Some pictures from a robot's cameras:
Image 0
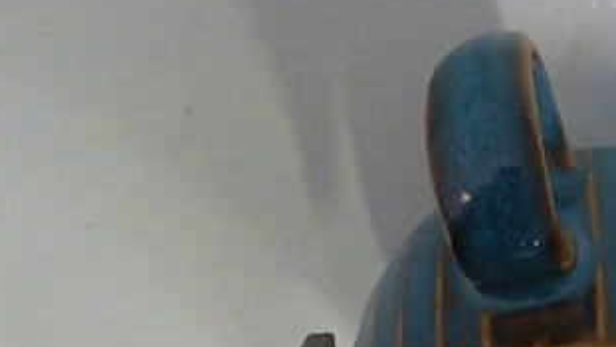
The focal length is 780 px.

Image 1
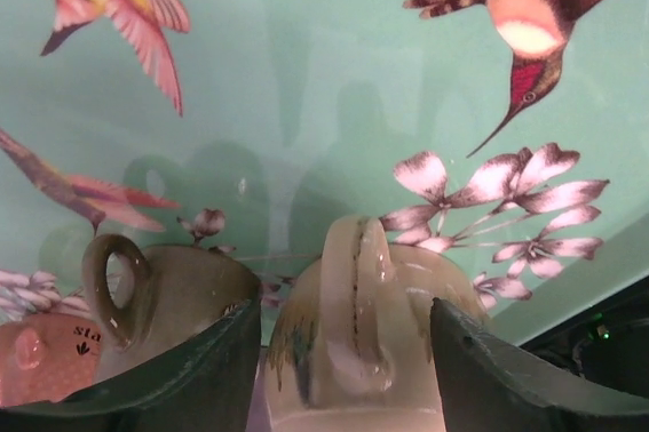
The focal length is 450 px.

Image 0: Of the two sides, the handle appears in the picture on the right.
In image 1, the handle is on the left.
